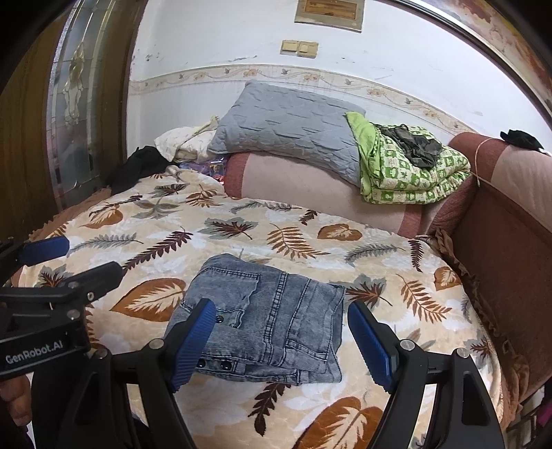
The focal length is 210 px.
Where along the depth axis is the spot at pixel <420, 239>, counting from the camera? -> I'd say 68.9cm.
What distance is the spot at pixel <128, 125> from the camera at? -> Estimated at 93.7cm.
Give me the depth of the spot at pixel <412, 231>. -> I'd estimate 72.5cm.
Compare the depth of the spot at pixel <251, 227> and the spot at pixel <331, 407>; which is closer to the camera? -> the spot at pixel <331, 407>
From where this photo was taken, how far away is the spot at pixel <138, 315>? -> I'd estimate 28.8cm.
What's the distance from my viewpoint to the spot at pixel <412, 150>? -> 60.4cm from the camera.
